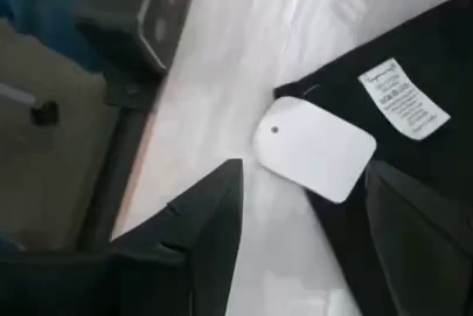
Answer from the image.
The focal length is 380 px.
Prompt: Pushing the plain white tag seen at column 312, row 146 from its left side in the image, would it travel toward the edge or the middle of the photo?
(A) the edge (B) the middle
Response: (A)

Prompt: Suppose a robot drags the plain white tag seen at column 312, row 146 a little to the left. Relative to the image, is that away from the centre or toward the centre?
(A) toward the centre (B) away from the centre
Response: (A)

